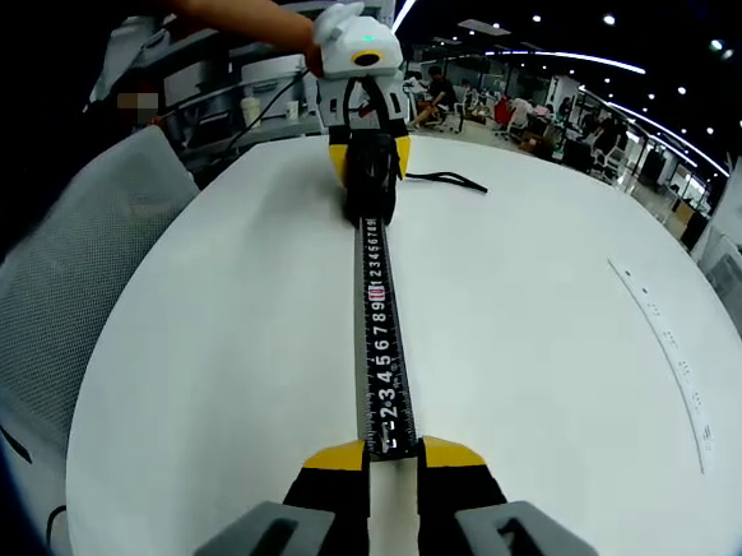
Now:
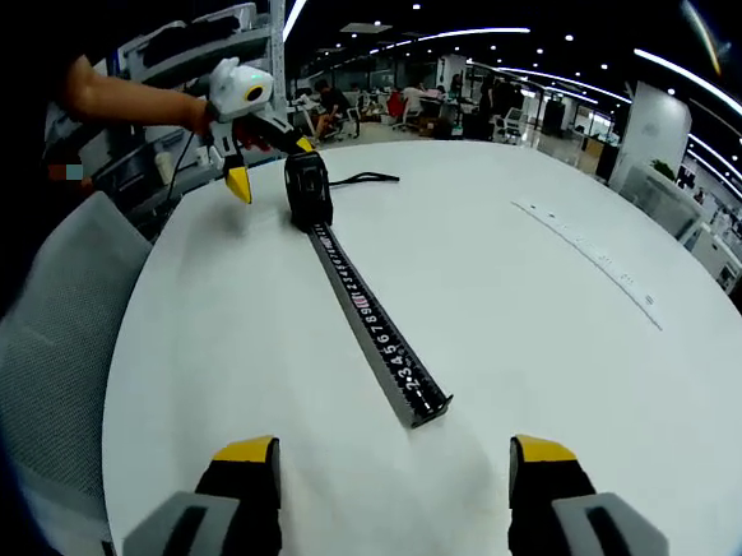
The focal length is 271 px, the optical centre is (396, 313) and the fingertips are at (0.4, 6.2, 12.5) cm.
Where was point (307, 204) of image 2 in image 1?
[365, 191]
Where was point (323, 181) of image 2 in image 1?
[388, 169]
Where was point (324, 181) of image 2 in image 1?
[390, 169]
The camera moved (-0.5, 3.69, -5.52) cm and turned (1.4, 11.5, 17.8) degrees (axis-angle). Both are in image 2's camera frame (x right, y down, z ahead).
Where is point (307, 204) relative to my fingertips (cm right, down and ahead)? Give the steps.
Same point in image 1: (365, 191)
Lens distortion: too large to triangulate
Depth by eye ≈ 27.4 cm
Right of the camera ≈ -9.9 cm
Down from the camera ≈ -12.1 cm
From the fingertips = (right, down, depth) − fingertips = (-9.9, -12.1, 27.4) − (0.4, 6.2, 12.5) = (-10.3, -18.3, 14.9) cm
If I closed now, would that point be between the fingertips? no
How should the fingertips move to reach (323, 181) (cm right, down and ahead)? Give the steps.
Same point in image 1: (388, 169)
Lens distortion: too large to triangulate
Depth by eye ≈ 26.9 cm
Right of the camera ≈ -8.2 cm
Down from the camera ≈ -14.7 cm
From the fingertips = (right, down, depth) − fingertips = (-8.2, -14.7, 26.9) − (0.4, 6.2, 12.5) = (-8.6, -20.9, 14.4) cm
If I closed now, would that point be between the fingertips? no
